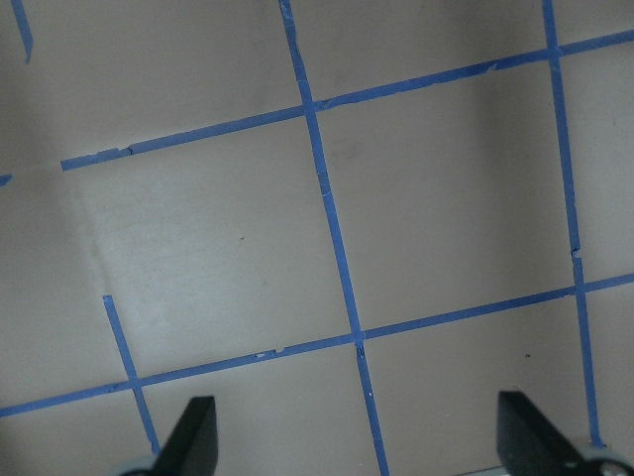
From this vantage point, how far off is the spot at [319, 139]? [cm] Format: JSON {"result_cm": 44.8}
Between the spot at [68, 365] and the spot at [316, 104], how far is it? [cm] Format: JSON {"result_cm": 37.9}
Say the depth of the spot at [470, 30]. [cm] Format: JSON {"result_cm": 42.8}
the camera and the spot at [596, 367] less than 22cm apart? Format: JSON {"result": false}
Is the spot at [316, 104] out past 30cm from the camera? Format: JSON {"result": true}
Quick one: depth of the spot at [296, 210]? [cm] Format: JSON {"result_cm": 46.2}
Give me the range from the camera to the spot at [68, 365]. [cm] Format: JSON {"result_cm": 49.4}
